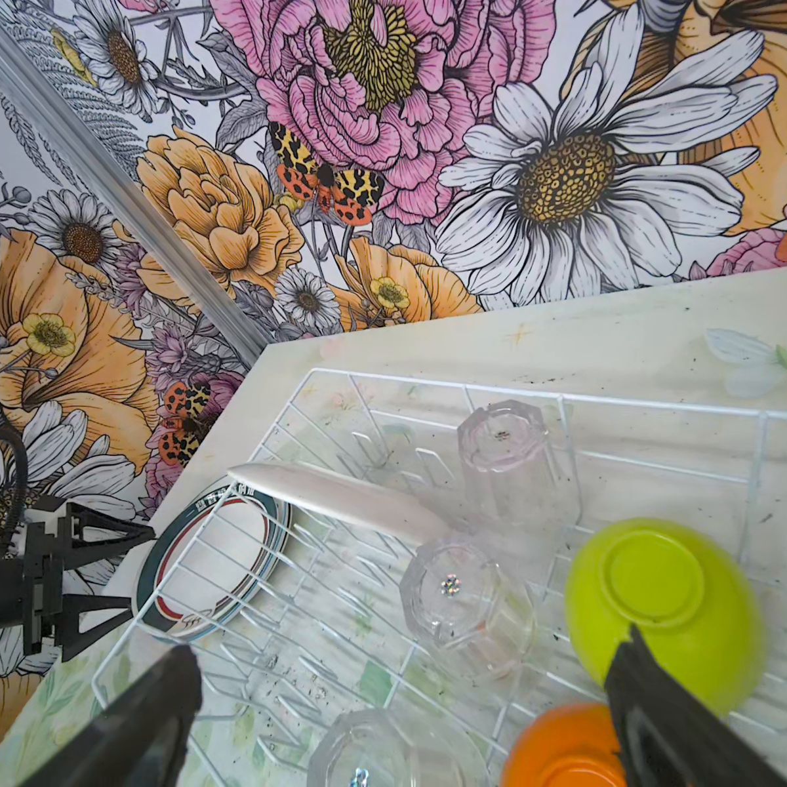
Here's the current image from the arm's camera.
Looking at this frame, how far are the fingertips from the dish rack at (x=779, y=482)? Measure in centimetres. Answer in a sentence. Answer: The gap between the jaw tips and the dish rack is about 35.6cm.
Give the straight-line distance between the lime-green bowl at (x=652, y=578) and the tool tip. Measure in centimetres. Answer in a sentence. Answer: The Euclidean distance from the gripper fingertips to the lime-green bowl is 21.0cm.
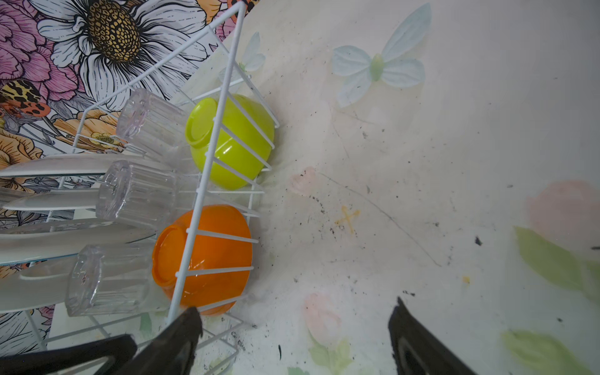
Looking at this frame, how far are the fingertips from the orange bowl at (x=217, y=253)? Measure in centimetres. Answer in a sentence. Answer: The gap between the jaw tips and the orange bowl at (x=217, y=253) is about 12.3cm.
Give the straight-line distance between the green bowl at (x=232, y=154) and the tool tip. Measure in centimetres. Answer in a sentence. Answer: The Euclidean distance from the gripper fingertips to the green bowl at (x=232, y=154) is 17.4cm.
